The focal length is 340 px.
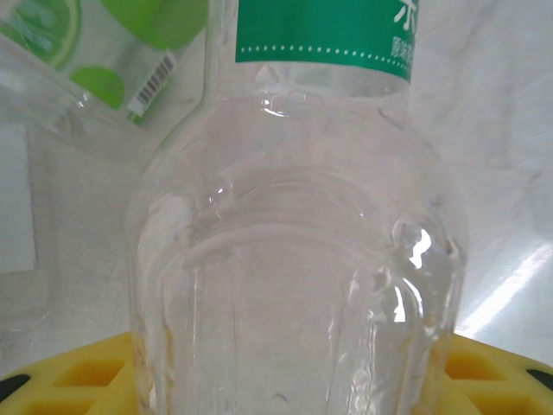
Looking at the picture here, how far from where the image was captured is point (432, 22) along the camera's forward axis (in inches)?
7.55

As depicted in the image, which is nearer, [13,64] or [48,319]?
[13,64]

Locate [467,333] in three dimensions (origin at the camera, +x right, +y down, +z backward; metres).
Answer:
(0.108, 0.069, -0.185)

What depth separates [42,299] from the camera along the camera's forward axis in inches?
7.42

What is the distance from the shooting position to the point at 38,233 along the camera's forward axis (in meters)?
0.19

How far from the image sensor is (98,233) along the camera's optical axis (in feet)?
0.62

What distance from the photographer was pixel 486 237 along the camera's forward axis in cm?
18.7

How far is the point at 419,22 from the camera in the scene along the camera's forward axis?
192 mm

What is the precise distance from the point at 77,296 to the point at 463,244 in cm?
21.7

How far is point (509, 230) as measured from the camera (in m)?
0.19

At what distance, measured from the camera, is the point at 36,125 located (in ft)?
0.63

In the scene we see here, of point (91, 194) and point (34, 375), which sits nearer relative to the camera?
point (34, 375)

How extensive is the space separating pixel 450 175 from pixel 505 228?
0.04 metres

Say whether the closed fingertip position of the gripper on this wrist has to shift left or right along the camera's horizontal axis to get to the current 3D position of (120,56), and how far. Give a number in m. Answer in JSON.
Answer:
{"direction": "left", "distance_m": 0.062}

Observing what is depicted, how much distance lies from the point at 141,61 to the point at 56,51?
3.3cm

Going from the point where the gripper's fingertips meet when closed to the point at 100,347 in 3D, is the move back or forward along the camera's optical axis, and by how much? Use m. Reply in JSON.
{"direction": "back", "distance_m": 0.021}

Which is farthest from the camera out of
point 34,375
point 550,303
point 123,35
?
point 550,303

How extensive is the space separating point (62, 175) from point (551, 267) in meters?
0.28

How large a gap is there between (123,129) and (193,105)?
0.04m

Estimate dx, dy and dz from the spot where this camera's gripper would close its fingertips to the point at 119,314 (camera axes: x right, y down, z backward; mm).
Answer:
(-85, 24, -95)

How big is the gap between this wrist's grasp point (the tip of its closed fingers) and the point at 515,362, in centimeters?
5.4

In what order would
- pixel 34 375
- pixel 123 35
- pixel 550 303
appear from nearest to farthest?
pixel 34 375
pixel 123 35
pixel 550 303

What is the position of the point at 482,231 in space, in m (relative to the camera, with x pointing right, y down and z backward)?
(0.117, 0.013, -0.187)

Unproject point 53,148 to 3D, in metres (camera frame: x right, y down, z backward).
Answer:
(-0.124, -0.034, -0.191)

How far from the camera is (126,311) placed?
0.616 ft

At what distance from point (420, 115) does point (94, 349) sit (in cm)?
18.9

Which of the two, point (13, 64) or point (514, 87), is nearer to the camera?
point (13, 64)
